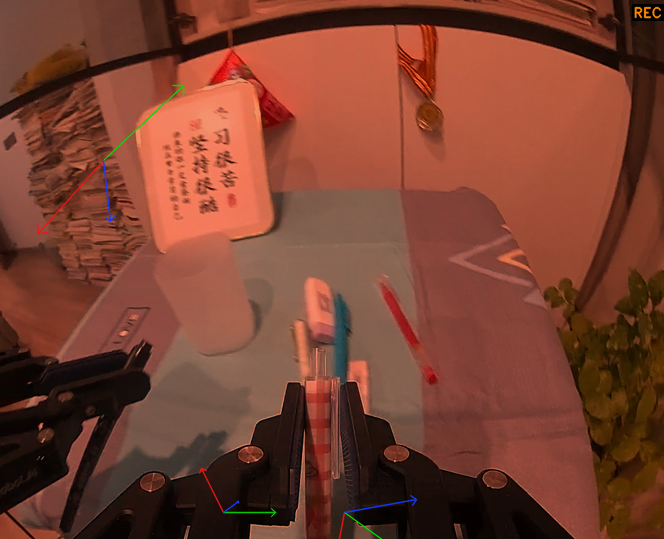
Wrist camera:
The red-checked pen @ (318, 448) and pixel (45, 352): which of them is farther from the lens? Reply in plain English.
Pixel (45, 352), I'd say.
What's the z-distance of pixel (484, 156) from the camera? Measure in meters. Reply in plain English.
Maybe 0.610 m.
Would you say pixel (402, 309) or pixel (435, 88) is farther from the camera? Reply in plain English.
The farther one is pixel (435, 88).
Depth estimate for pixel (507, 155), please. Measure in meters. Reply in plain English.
I'd say 0.590 m.
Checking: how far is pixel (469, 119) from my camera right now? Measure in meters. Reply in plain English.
Approximately 0.572 m.
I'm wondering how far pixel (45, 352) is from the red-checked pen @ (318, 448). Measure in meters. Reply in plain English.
About 1.580 m, straight-line.
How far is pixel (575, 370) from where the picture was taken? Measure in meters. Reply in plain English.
Estimated at 0.407 m.
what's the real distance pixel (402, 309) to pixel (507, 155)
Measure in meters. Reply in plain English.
Around 0.503 m, point to point.
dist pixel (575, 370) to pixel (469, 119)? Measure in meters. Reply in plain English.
approx 0.512 m
